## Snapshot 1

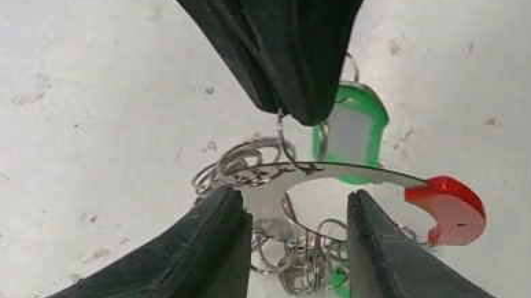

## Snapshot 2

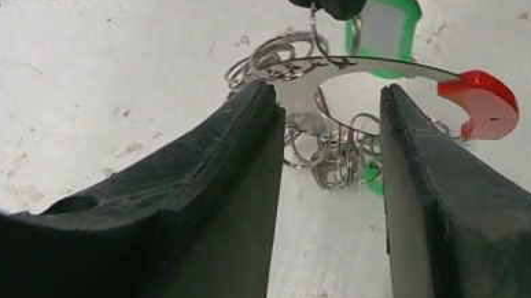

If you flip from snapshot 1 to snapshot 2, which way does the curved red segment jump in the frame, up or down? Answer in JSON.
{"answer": "up"}
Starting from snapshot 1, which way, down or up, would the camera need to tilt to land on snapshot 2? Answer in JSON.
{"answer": "down"}
